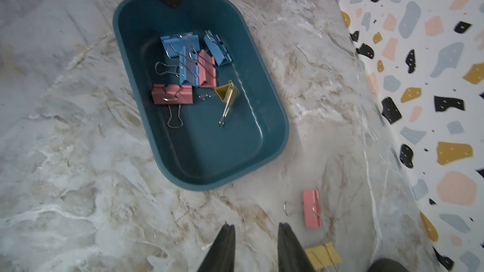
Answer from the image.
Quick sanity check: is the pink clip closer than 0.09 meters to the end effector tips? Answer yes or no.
No
